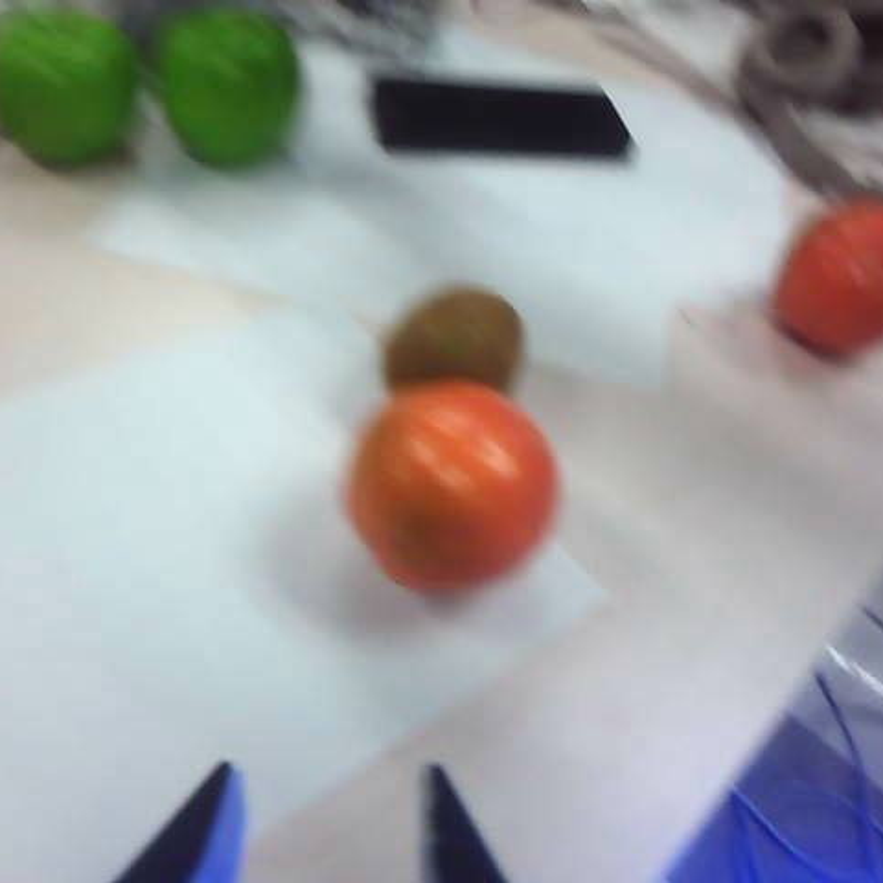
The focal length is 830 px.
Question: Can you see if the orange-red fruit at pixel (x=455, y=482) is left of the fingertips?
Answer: No.

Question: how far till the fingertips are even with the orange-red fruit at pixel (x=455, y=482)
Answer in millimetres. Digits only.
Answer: 156

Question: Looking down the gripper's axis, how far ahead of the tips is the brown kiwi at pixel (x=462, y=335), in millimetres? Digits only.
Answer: 258

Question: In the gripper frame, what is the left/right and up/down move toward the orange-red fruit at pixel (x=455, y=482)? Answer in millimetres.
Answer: 21 right, 57 down

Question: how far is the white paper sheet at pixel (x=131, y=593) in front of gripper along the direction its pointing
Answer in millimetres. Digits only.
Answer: 172

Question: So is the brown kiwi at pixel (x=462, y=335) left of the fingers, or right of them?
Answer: right

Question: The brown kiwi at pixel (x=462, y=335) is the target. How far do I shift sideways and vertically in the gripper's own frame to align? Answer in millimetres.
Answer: 28 right, 48 down

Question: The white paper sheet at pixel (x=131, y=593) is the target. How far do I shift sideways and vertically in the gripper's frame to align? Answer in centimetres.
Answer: 9.3 left, 11.4 down

